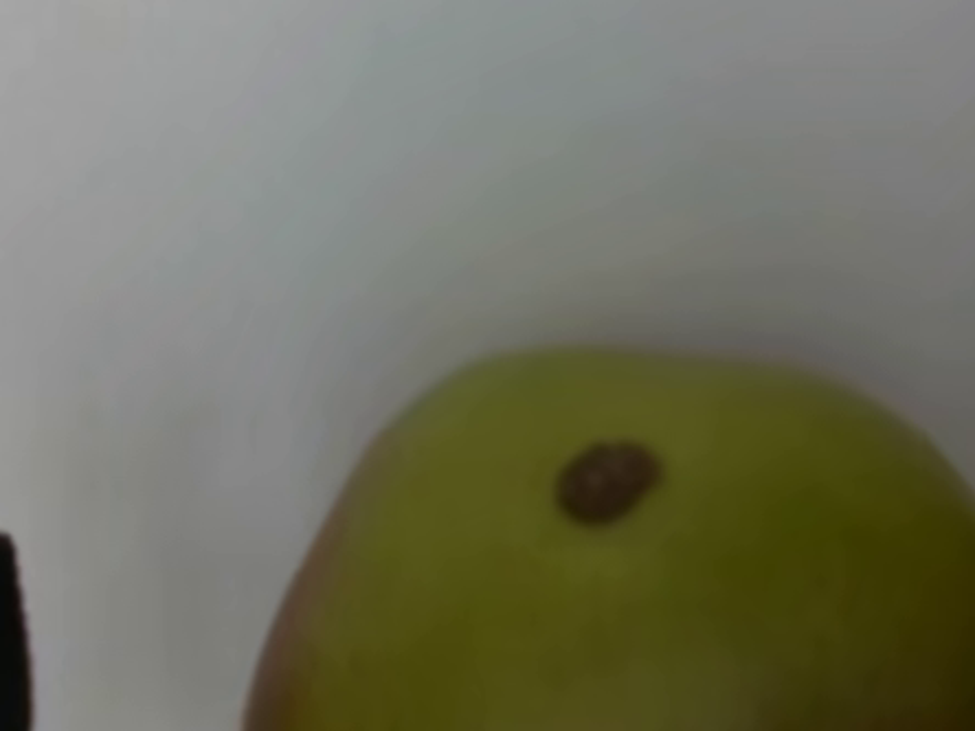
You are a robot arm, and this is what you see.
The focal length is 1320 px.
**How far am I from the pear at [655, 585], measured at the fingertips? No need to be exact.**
3 centimeters

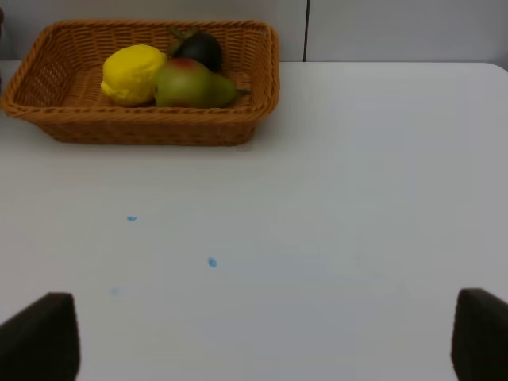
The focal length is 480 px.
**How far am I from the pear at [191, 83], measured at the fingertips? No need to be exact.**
42 centimeters

